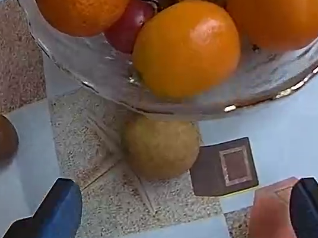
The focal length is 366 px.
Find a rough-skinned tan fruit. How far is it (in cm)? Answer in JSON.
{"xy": [160, 148], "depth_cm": 12.1}
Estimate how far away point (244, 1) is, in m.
0.12
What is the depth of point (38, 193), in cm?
14.8
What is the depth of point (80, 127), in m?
0.15
